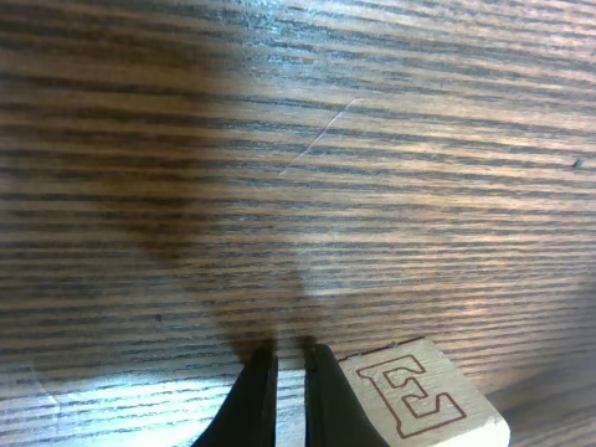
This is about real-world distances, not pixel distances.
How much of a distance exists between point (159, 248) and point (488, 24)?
0.078 meters

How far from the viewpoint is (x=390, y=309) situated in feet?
0.333

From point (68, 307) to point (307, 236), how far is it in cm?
4.9

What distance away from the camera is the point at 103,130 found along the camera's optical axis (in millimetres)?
67

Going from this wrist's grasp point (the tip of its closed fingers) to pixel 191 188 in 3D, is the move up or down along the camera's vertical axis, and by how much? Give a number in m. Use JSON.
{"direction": "up", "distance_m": 0.041}

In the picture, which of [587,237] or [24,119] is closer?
[24,119]

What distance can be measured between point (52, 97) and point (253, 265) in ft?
0.155

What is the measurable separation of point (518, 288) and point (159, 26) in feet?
0.356

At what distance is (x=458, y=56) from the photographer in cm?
8.1

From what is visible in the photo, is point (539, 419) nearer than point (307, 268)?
No

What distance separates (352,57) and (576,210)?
77mm

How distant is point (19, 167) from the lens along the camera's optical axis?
0.213 ft

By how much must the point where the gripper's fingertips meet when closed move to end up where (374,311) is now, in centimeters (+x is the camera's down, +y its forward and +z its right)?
(-1.2, 0.5, 2.3)

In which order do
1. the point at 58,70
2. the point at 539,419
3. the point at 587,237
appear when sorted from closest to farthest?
the point at 58,70
the point at 587,237
the point at 539,419

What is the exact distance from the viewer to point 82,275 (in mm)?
75

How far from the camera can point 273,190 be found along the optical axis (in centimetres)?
8.0

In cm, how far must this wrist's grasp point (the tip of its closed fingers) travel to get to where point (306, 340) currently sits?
0.8

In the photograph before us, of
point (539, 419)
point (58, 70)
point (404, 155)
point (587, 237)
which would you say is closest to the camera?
point (58, 70)

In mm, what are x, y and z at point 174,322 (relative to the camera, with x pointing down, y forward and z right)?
(21, 85, -26)

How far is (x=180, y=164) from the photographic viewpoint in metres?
0.073

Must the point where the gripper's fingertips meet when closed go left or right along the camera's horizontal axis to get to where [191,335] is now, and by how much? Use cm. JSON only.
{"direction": "left", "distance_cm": 1.9}

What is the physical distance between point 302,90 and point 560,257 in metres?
0.089

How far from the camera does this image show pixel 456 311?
4.29 inches

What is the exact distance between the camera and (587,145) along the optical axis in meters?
0.100

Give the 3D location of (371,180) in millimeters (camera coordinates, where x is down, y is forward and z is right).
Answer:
(-9, 86, 15)

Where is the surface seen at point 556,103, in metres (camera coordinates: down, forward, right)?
(-0.027, 0.093, 0.059)

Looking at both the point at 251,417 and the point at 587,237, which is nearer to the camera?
the point at 251,417
